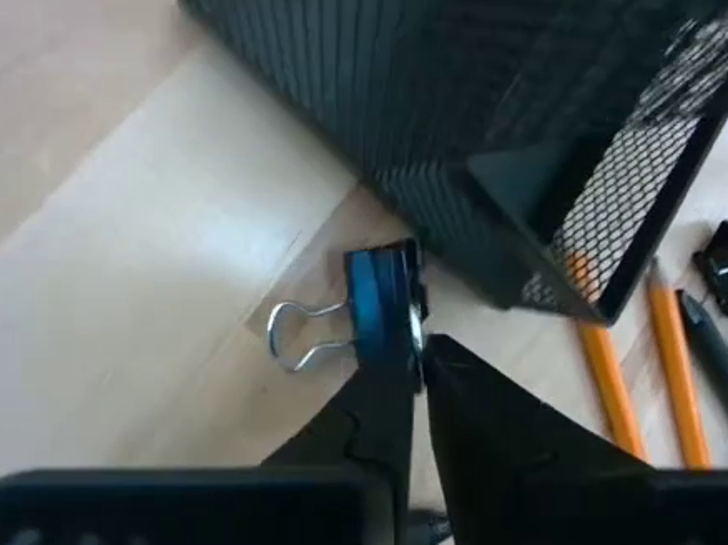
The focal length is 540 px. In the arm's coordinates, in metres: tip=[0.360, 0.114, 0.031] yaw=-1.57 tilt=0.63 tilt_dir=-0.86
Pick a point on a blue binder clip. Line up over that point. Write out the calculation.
Blue binder clip: pixel (381, 304)
Spot straight below the gripper: (368, 346)
Error right in the picture ≈ -0.002 m
Error up in the picture ≈ 0.010 m
Picture right, in the arm's axes = (cos(yaw), sin(yaw)) = (cos(-1.57), sin(-1.57)) = (0.001, -1.000)
Picture up, in the arm's axes = (-sin(yaw), cos(yaw)) = (1.000, 0.001)
Move = error right × picture right + error up × picture up = -0.002 × (0.001, -1.000) + 0.010 × (1.000, 0.001) = (0.010, 0.002) m
Target = tip + move = (0.360, 0.114) + (0.010, 0.002) = (0.370, 0.116) m
Distance to move = √(0.010² + 0.002²) = 0.010 m
Lined up before moving (within 0.02 m)? 0.010 < 0.02, so yes
